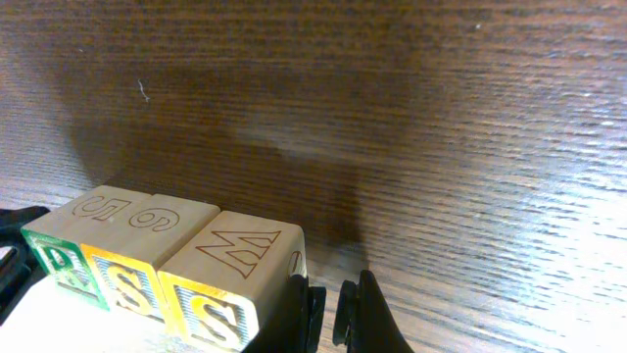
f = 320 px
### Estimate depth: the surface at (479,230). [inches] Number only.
3.1

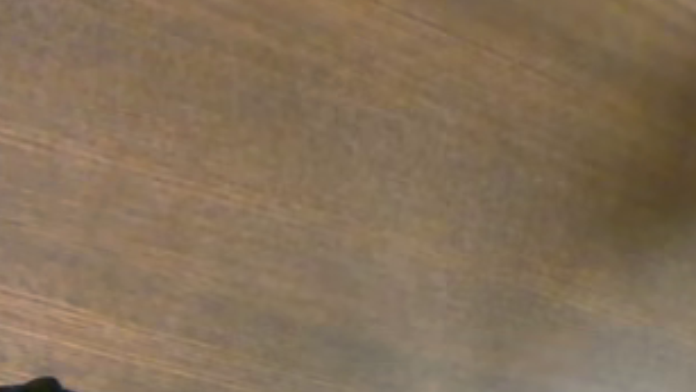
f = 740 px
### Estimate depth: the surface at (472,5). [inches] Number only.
13.7

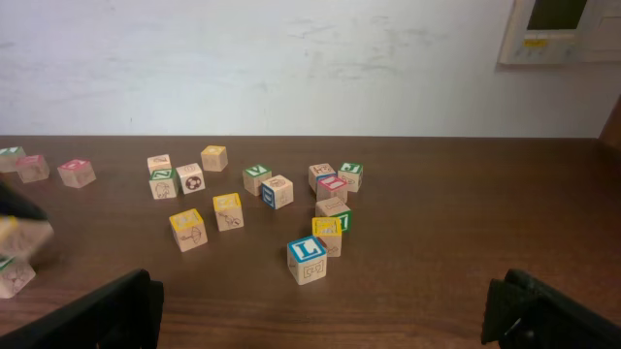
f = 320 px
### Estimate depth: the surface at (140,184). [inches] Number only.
18.4

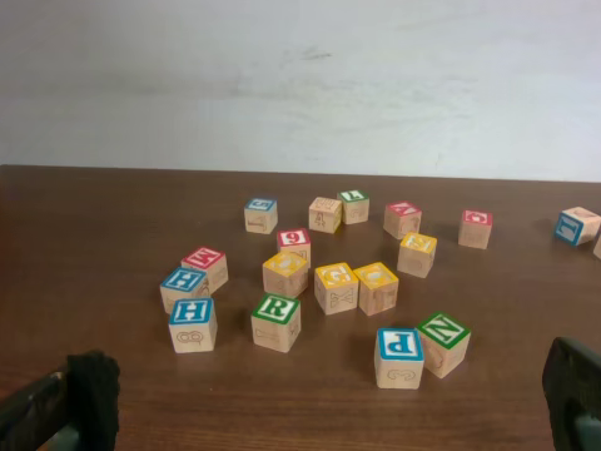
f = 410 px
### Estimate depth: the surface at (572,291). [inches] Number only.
14.7

